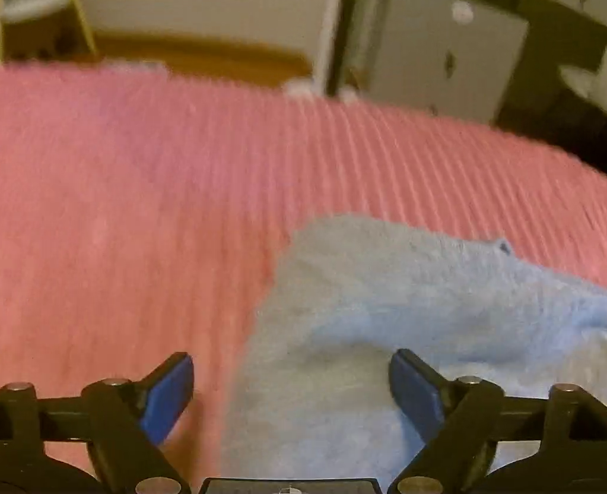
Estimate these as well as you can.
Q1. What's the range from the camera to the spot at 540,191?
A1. Close to 34.2 centimetres.

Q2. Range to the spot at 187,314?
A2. Depth: 20.5 centimetres.

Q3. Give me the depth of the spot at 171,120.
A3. About 31.8 centimetres.

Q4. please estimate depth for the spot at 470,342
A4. 16.2 centimetres from the camera.

